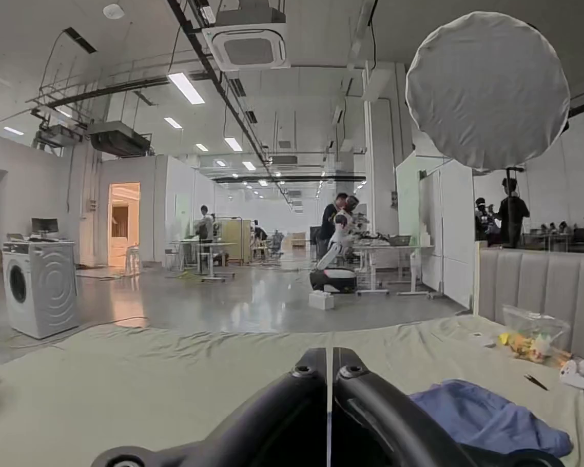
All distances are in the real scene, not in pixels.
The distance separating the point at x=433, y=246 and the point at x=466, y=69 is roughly 3.27 metres.
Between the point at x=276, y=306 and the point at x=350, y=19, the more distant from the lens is the point at x=350, y=19.
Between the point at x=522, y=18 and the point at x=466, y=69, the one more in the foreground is the point at x=466, y=69.
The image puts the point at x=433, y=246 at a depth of 3.90 metres.
